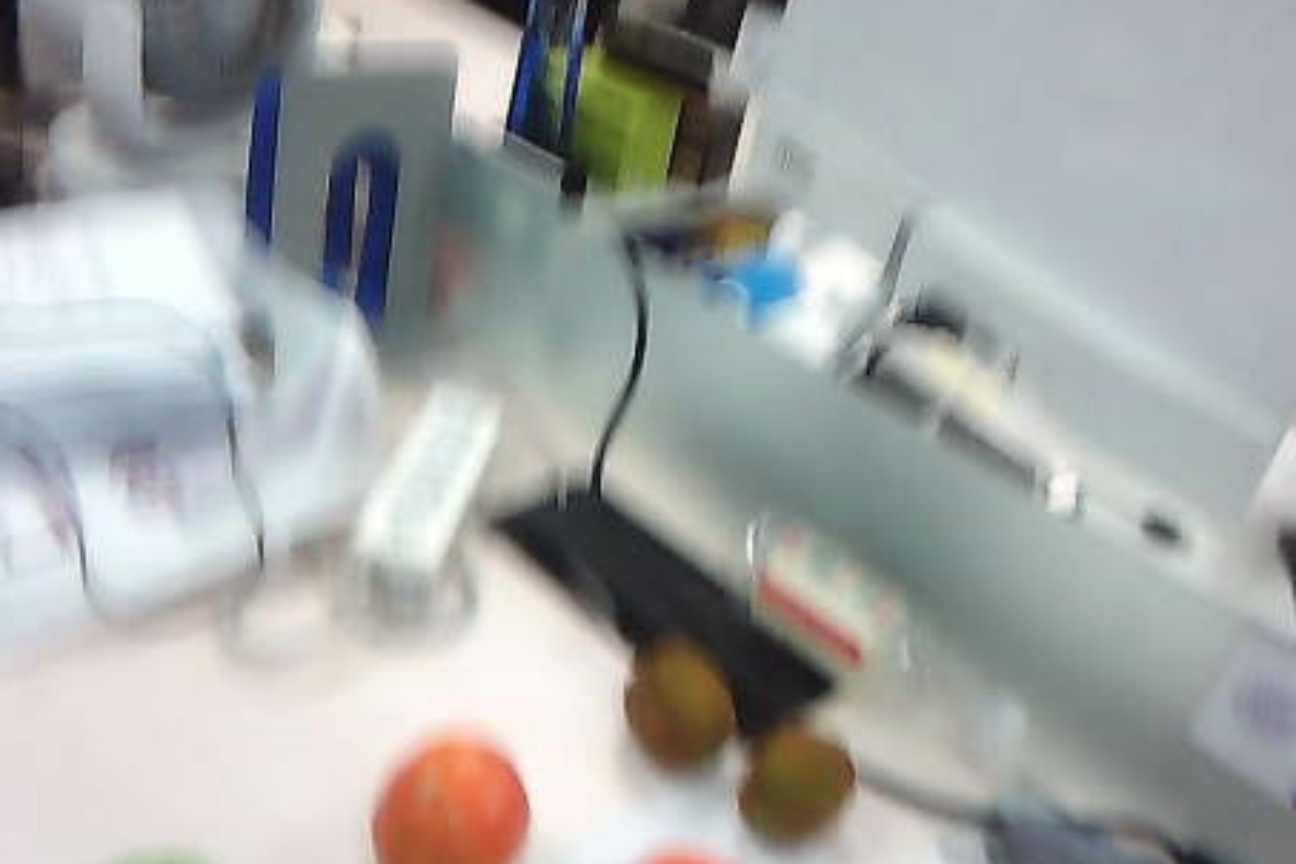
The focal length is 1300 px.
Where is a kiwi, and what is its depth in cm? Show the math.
Position in the image: (679, 705)
Edges: (644, 653), (712, 756)
Apparent size = √((712 − 644)² + (756 − 653)²) = 123 px
Actual size ≈ 7.2 cm
Depth = focal length × actual size ÷ apparent size = 1300 × 7.2 ÷ 123 = 76.1 cm
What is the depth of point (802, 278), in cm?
107.6
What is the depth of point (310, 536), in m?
0.83
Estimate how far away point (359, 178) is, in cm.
100.6
